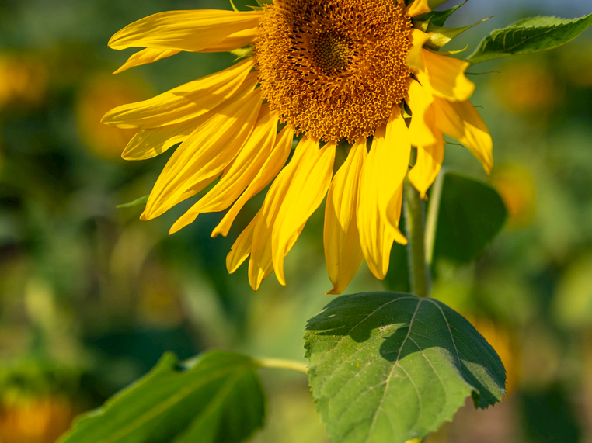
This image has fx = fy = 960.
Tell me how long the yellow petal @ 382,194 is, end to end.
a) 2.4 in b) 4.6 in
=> a)
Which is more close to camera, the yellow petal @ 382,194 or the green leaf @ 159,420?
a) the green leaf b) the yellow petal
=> b)
